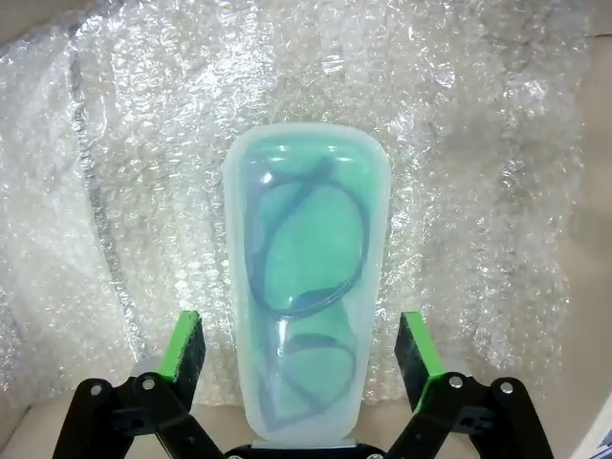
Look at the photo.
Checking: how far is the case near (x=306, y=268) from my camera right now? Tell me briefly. The depth of the case near (x=306, y=268) is 13 centimetres.
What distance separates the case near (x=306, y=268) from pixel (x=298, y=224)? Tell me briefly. As the crow flies, the case near (x=306, y=268) to pixel (x=298, y=224) is 2 centimetres.
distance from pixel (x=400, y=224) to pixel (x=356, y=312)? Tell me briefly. The actual distance between pixel (x=400, y=224) and pixel (x=356, y=312) is close to 4 centimetres.
